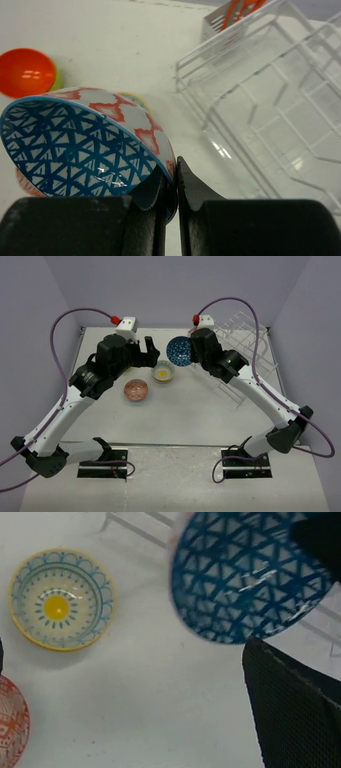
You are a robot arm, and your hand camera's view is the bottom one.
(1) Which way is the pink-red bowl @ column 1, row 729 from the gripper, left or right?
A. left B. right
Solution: A. left
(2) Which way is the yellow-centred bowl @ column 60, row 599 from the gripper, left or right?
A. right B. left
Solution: B. left
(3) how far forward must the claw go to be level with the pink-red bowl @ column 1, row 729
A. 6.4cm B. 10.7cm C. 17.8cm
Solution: B. 10.7cm
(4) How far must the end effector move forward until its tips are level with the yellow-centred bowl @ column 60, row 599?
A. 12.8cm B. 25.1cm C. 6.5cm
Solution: B. 25.1cm
